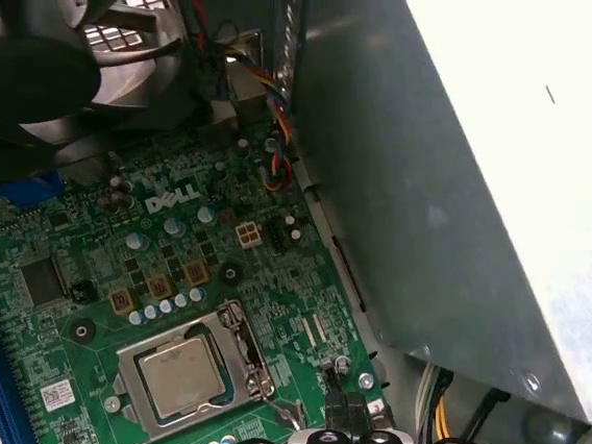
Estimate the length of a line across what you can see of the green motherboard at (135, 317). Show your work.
Real size ≈ 15.9 cm
Endpoints: (9, 360), (328, 252)
Size in pixels = √((328 - 9)² + (360 - 252)²) = 337 px
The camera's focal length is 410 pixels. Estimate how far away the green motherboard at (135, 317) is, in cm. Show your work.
Depth = focal length · real size / size in pixels = 410 · 15.9 / 337 = 19.3 cm
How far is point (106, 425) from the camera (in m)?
0.192
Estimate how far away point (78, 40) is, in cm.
10.8
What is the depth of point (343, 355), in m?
0.210
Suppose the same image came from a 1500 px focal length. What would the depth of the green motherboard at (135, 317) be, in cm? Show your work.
Depth = focal length · real size / size in pixels = 1500 · 15.9 / 337 = 70.8 cm
